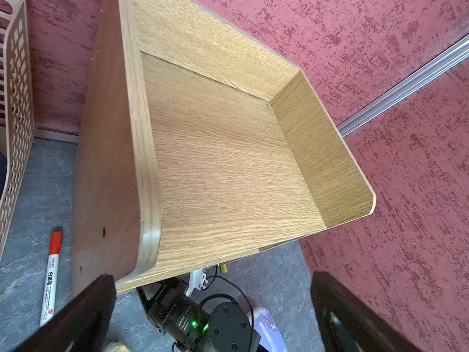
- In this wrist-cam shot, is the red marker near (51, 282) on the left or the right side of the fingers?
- left
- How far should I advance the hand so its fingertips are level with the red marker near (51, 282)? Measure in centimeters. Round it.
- ~17 cm
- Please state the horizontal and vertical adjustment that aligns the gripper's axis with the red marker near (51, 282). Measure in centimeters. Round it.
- 27 cm to the left and 23 cm down
